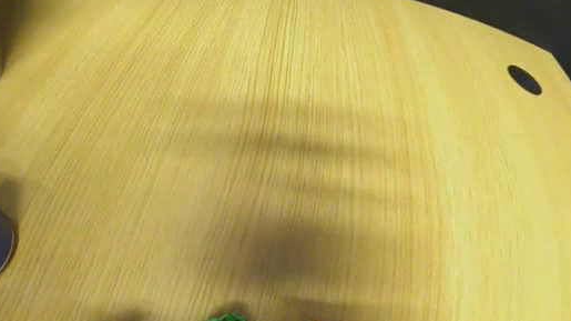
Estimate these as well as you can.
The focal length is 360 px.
Operator: What's the depth of pixel (386, 256) in this frame? Use meters. Just the number.
Robot: 0.214
Operator: Depth of pixel (302, 94) from the viewer? Use meters. Just the number.
Robot: 0.296
Operator: Report the depth difference of pixel (388, 120) with respect to pixel (434, 262). Use meters. Just the number.
Robot: 0.073
Operator: Given 0.6 m, is pixel (397, 147) nearer the camera than that? Answer yes or no.
Robot: yes
Operator: Which is closer to where the photo was taken from, pixel (403, 52) or pixel (256, 169)?
Robot: pixel (256, 169)
Operator: Taking depth into account, what's the distance between pixel (386, 256) and pixel (403, 52)? Use meters. Just the number.
Robot: 0.265
Operator: I'm wondering how far pixel (434, 262) is from pixel (388, 120). Use meters. Just the number.
Robot: 0.133
